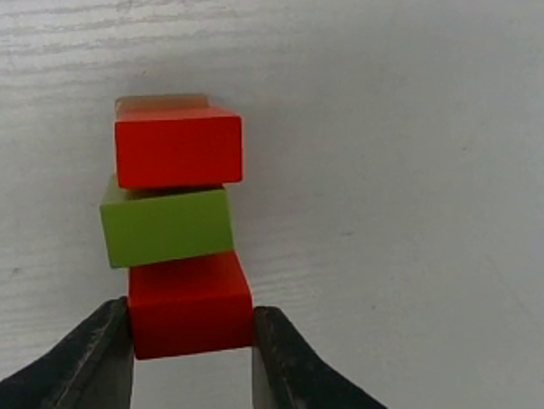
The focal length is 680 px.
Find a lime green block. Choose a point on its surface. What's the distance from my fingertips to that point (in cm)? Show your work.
Where the fingertips would meet: at (193, 319), depth ~ 14.9 cm
Lime green block: at (165, 223), depth ~ 13.3 cm
Ahead = object depth - fingertip depth = 13.3 - 14.9 = -1.6 cm
Right of the fingertips ~ -0.5 cm
Down from the fingertips ~ -2.1 cm
Total distance = sqrt(ahead**2 + right**2 + down**2) = sqrt((-1.6)**2 + (-0.5)**2 + (-2.1)**2) = 2.7 cm
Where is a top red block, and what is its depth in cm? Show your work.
Position in the image: (190, 305)
Opposite edges: (131, 314), (251, 297)
Size in the image = sqrt((251 - 131)**2 + (314 - 297)**2) = 121 px
True size ~ 2.5 cm
Depth = focal length * true size / size in the image = 680 * 2.5 / 121 = 14.0 cm
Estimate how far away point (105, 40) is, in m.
0.193
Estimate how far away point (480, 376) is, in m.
0.229
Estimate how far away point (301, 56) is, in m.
0.199
